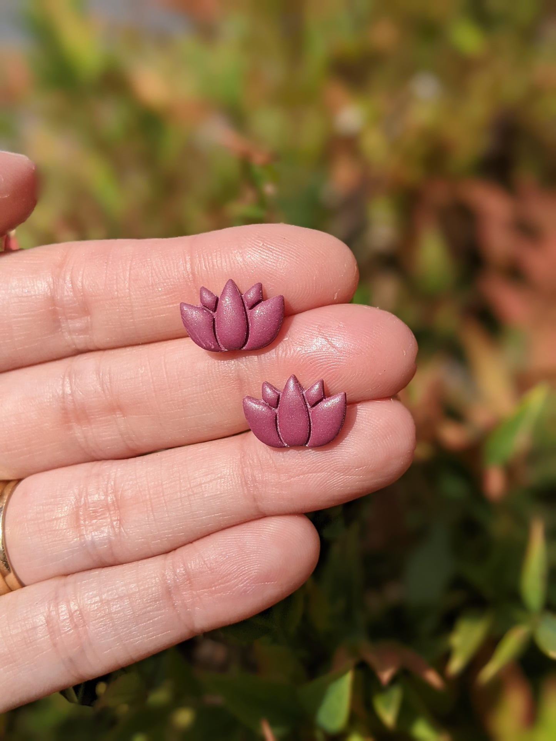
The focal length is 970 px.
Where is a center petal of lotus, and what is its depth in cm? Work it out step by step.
Pixel: (231, 318)
Edges: (230, 280), (232, 349)
Apparent size = √((232 - 230)² + (349 - 280)²) = 69 px
True size ≈ 1.2 cm
Depth = focal length × true size / apparent size = 970 × 1.2 / 69 = 16.9 cm
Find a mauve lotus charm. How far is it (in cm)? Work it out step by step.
Pixel: (295, 415)
Edges: (245, 415), (344, 415)
Apparent size = 344 - 245 = 99 px
True size ≈ 1.7 cm
Depth = focal length × true size / apparent size = 970 × 1.7 / 99 = 16.7 cm
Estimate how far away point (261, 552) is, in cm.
16.4
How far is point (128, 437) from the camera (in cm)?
18.1
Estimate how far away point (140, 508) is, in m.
0.173
